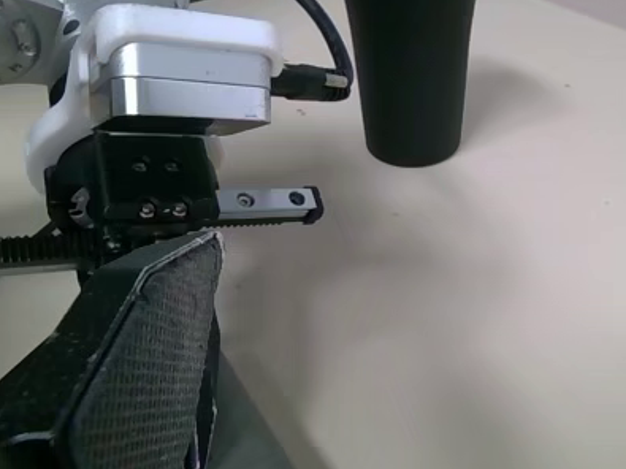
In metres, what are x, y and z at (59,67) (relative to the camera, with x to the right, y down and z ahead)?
(-0.095, -0.063, 0.243)

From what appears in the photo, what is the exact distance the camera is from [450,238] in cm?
31.5

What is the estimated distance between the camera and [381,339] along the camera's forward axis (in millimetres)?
267

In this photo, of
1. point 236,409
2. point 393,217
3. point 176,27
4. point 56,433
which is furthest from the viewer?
point 393,217

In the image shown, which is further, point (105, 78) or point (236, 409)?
point (236, 409)

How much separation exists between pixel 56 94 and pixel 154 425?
21.2cm

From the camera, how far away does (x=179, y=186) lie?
200mm

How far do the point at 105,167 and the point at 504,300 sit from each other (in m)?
0.176

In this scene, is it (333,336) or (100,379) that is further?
(333,336)

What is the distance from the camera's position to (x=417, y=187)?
0.355 metres

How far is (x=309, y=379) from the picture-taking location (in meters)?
0.256

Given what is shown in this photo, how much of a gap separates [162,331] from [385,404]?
0.177 m

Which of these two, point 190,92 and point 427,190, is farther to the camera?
point 427,190

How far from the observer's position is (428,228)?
32.4 centimetres

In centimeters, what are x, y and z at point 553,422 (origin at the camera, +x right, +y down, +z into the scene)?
(8.8, 6.9, 22.2)

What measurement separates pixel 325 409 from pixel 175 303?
6.76 inches

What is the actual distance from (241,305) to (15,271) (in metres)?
0.102

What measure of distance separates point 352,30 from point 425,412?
0.658 ft

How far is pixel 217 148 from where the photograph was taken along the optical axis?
0.763 feet

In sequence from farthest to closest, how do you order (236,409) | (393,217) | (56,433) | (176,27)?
(393,217)
(236,409)
(176,27)
(56,433)

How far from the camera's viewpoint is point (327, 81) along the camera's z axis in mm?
257

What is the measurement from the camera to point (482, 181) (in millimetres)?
352

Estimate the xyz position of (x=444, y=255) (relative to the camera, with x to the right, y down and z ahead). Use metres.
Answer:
(0.065, 0.011, 0.304)
